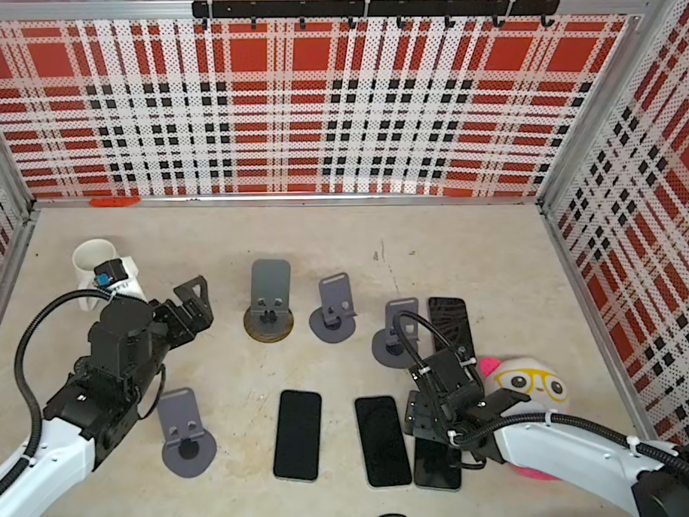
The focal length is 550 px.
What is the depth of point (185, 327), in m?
0.715
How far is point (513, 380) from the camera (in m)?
0.876
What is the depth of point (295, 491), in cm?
84.4
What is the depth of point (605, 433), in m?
0.535
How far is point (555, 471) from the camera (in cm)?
56.4
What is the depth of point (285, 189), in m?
1.285
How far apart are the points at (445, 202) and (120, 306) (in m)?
0.881
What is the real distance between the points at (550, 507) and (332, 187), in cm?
74.6
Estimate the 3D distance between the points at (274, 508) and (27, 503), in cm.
43.5
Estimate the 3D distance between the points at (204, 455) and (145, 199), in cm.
64.4
